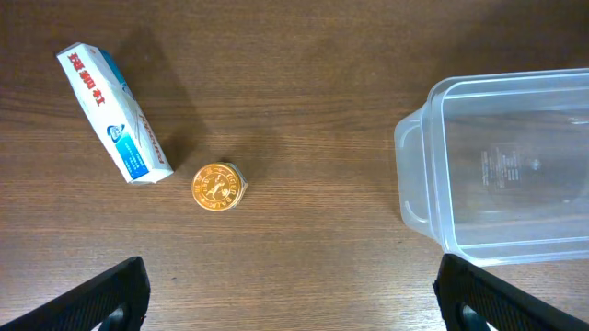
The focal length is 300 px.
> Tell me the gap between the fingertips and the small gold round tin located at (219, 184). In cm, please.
15.7cm
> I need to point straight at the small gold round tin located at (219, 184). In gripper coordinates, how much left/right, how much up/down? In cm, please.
6.1cm left, 4.6cm down
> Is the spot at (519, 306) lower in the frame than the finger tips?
yes
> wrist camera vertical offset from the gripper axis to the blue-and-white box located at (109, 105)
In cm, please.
1.0cm up
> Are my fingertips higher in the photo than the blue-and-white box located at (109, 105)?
no
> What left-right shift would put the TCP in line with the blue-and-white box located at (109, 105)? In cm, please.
15.3cm left
